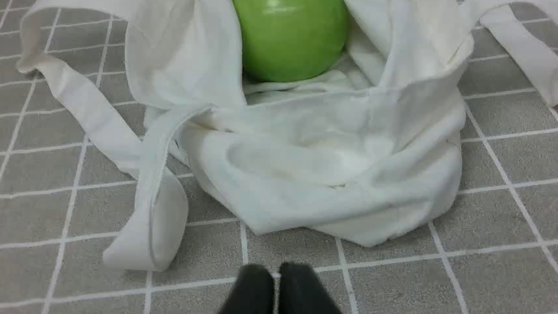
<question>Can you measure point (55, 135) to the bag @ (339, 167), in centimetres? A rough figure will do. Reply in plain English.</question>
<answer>The distance separating point (55, 135) and the bag @ (339, 167) is roughly 20 cm.</answer>
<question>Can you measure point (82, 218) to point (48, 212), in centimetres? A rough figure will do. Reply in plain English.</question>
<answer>The distance separating point (82, 218) and point (48, 212) is roughly 2 cm.</answer>
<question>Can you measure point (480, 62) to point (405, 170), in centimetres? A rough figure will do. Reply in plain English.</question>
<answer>The distance separating point (480, 62) and point (405, 170) is roughly 16 cm.</answer>
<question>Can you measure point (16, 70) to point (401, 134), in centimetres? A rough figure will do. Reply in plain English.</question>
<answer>The distance separating point (16, 70) and point (401, 134) is roughly 30 cm.</answer>
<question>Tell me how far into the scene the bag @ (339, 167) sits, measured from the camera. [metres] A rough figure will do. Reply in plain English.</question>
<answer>The camera is separated from the bag @ (339, 167) by 0.28 m.</answer>
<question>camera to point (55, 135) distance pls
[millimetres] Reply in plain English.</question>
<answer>The distance from the camera to point (55, 135) is 377 mm.</answer>
